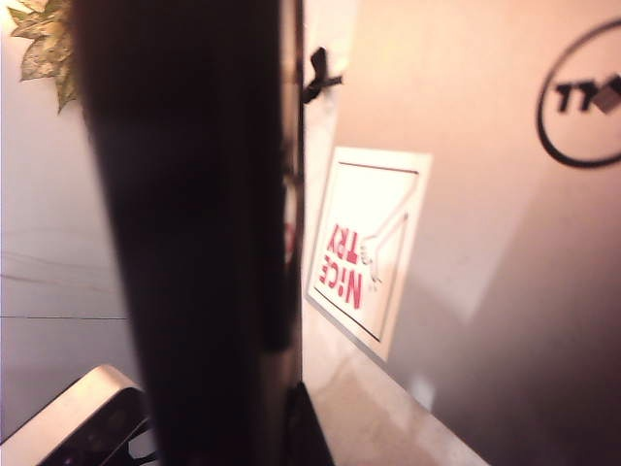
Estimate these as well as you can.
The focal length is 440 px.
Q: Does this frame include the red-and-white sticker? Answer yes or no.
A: Yes.
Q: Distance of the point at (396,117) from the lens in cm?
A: Approximately 20.4 centimetres.
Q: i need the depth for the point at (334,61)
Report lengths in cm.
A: Approximately 31.9 centimetres.
